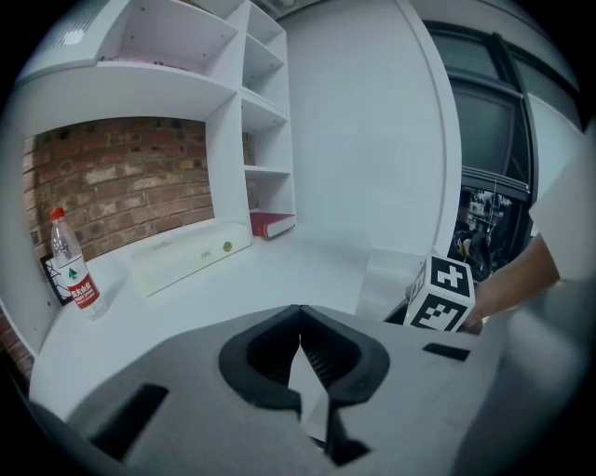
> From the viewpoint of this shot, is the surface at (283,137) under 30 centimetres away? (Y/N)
N
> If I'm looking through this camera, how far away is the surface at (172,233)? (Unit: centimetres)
41.3 centimetres
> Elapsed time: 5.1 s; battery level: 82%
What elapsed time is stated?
5.1 s
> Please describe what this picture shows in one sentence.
A wide-angle view over a gripper shows a white desk with shelving, a bottle, a long pale object and a red item against a brick-patterned backdrop, while a person's arm is visible on the right beside a cube bearing black-and-white markers.
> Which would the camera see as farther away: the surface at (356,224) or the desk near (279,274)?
The surface at (356,224)
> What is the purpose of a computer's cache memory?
Cache memory stores frequently used data so that the processor can access it more quickly.
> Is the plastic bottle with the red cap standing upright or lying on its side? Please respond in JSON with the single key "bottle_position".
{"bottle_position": "upright"}
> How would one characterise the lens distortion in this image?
Strong fisheye distortion with dark corners.
